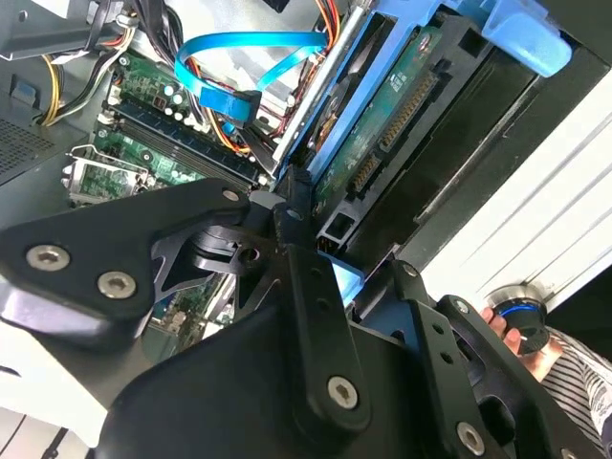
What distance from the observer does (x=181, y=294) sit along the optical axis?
17.64 inches

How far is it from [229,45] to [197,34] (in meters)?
0.139

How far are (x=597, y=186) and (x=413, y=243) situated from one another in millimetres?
285

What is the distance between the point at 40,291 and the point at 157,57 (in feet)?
1.030

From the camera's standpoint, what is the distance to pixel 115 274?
6.8cm

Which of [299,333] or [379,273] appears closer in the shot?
[299,333]

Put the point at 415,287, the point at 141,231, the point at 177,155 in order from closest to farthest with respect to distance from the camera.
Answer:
the point at 141,231 < the point at 415,287 < the point at 177,155

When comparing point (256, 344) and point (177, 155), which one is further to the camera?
point (177, 155)

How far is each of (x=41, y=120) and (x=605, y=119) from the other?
1.653 ft

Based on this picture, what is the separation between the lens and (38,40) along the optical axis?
0.210 meters

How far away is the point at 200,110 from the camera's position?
0.289 m

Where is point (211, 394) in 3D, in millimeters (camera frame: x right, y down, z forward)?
(-15, 27, 60)

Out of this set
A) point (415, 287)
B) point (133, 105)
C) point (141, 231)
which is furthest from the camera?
point (133, 105)

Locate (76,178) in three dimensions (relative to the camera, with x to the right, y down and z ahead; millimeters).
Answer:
(-210, -46, 348)

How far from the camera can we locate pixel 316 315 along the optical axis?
7.7cm

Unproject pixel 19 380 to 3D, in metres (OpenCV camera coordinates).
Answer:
(-0.051, 0.027, 0.068)

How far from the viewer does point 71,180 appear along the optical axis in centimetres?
34.7

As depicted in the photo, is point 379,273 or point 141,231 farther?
point 379,273

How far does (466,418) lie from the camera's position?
0.230ft

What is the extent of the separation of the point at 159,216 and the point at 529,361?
479 millimetres

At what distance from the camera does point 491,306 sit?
43.6 cm

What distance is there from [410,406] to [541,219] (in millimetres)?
391

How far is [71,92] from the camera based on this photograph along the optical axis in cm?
33.5
